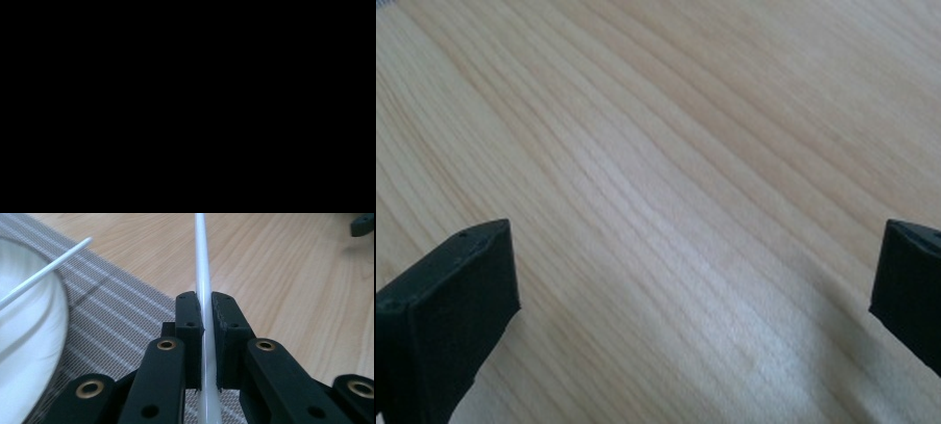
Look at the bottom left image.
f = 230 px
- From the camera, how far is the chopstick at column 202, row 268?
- 13.6 centimetres
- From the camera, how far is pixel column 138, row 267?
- 20.0 centimetres
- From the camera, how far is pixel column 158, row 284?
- 19.1 centimetres
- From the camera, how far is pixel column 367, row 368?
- 16.3 centimetres
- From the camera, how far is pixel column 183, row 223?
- 24.0 centimetres
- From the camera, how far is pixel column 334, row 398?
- 6.1 centimetres
